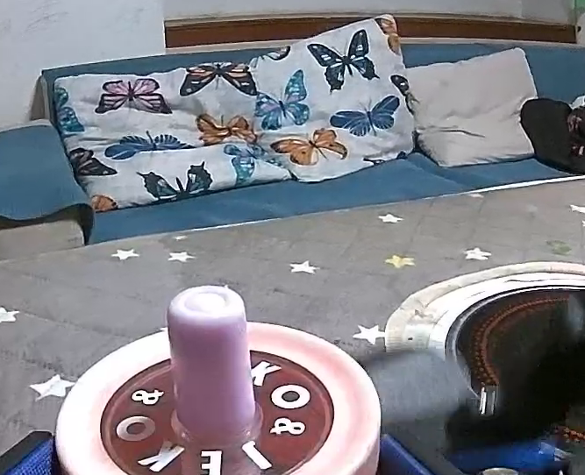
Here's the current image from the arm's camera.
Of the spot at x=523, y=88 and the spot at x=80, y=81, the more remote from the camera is the spot at x=523, y=88.
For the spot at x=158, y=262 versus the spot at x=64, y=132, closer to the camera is the spot at x=158, y=262.
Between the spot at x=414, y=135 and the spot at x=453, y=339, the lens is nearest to the spot at x=453, y=339.
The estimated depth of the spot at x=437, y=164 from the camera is 204 centimetres.
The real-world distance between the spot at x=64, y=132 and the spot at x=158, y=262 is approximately 133 centimetres.
